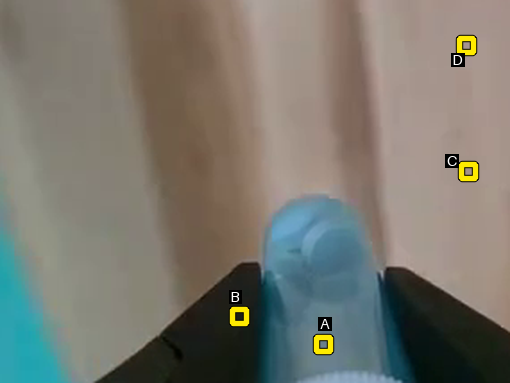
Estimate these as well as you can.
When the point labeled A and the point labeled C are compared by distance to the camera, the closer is the point labeled A.
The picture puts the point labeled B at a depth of 84 mm.
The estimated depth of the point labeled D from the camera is 217 mm.
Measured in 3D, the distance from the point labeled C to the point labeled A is 168 mm.
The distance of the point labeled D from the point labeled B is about 173 mm.
